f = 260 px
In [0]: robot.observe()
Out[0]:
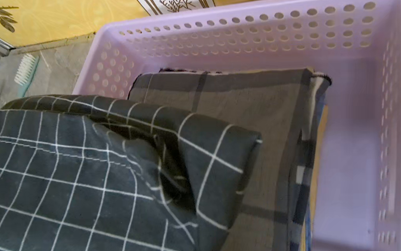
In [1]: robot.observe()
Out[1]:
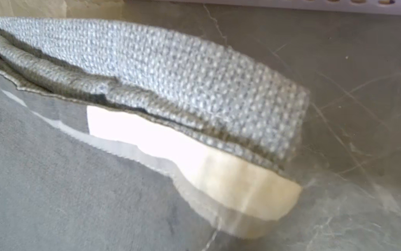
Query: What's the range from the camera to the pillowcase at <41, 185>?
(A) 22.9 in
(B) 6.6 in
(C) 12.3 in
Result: B
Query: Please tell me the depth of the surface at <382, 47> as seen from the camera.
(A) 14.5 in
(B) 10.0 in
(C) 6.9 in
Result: C
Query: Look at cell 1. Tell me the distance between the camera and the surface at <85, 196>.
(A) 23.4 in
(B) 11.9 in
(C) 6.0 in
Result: C
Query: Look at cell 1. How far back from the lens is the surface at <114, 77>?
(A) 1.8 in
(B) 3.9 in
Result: B
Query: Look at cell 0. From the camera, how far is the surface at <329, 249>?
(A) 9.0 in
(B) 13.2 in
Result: A
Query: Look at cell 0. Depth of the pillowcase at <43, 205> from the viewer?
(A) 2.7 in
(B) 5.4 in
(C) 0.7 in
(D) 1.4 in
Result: B
